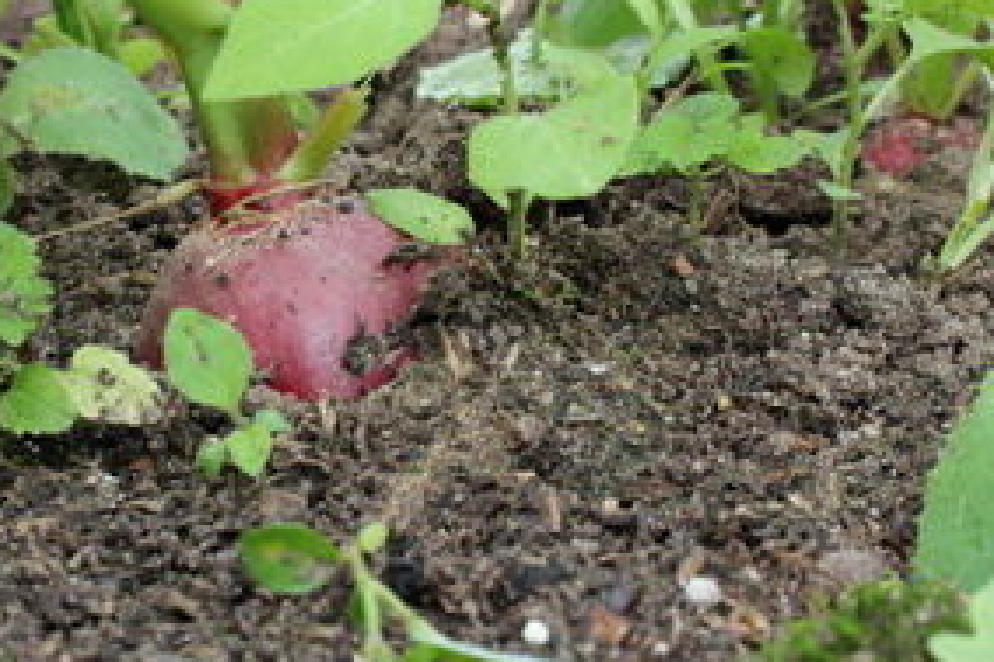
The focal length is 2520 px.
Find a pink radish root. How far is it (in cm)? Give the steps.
Location: (299, 292)
Edge pixels: (159, 281), (418, 302)
Apparent size = √((418 - 159)² + (302 - 281)²) = 260 px
Actual size ≈ 3.9 cm
Distance = focal length × actual size / apparent size = 2520 × 3.9 / 260 = 37.8 cm
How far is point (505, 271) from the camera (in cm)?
38.1
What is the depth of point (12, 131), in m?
0.394
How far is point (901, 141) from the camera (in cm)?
43.9
